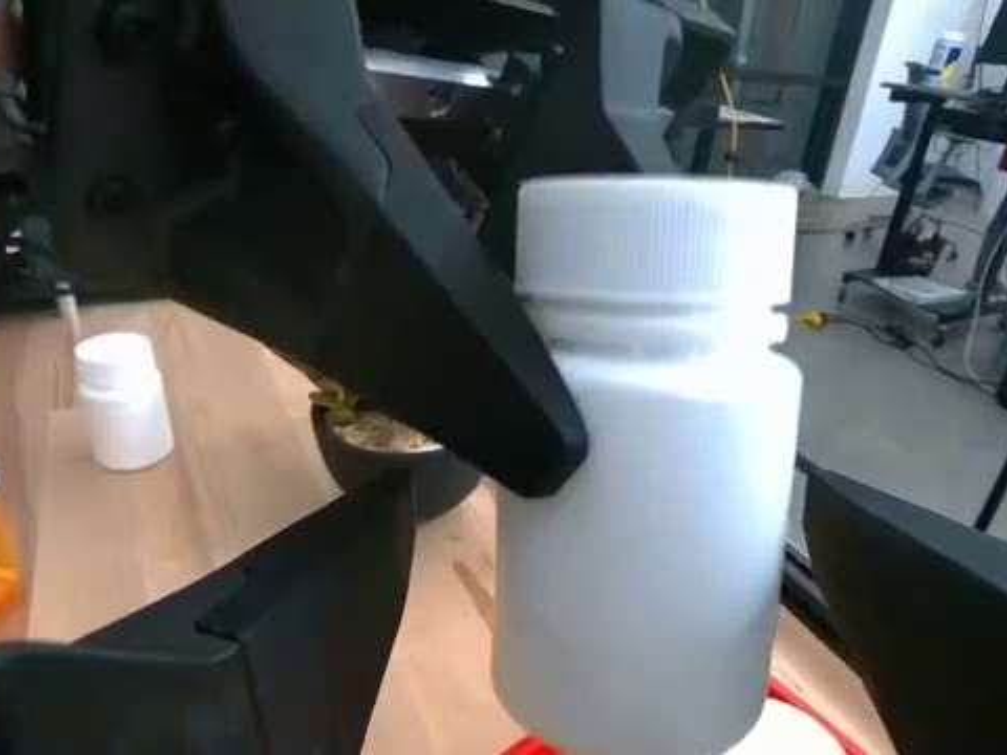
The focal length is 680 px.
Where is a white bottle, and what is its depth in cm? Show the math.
Position in the image: (120, 391)
Edges: (110, 335), (134, 469)
Size in pixels = √((134 - 110)² + (469 - 335)²) = 136 px
Actual size ≈ 7.7 cm
Distance = focal length · actual size / size in pixels = 680 · 7.7 / 136 = 38.5 cm
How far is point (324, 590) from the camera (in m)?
0.073
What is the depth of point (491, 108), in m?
0.136
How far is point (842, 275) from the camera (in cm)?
337.2
